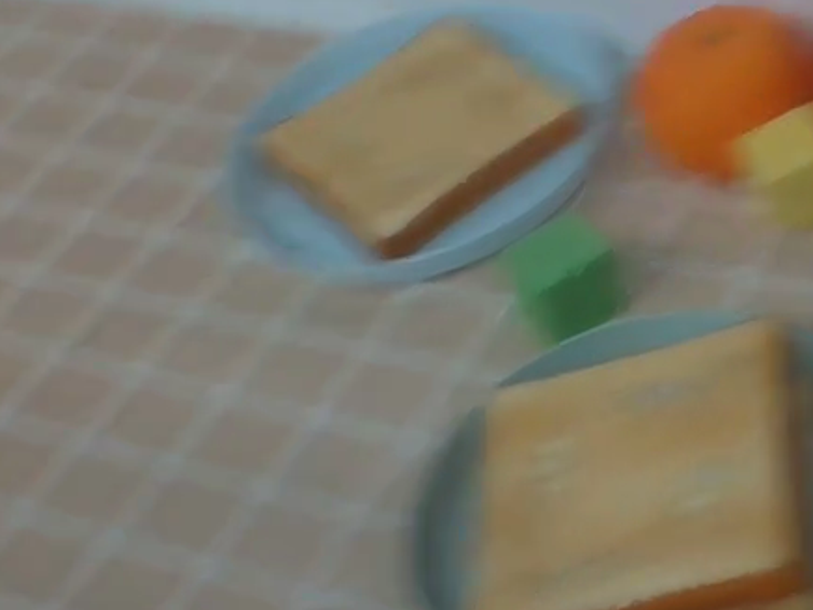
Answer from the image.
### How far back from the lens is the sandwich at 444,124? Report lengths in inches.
30.6 in.

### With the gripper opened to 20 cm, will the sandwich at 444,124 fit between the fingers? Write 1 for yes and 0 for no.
1

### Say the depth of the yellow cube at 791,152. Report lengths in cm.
69.7 cm.

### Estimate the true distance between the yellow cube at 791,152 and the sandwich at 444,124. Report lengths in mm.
172 mm.

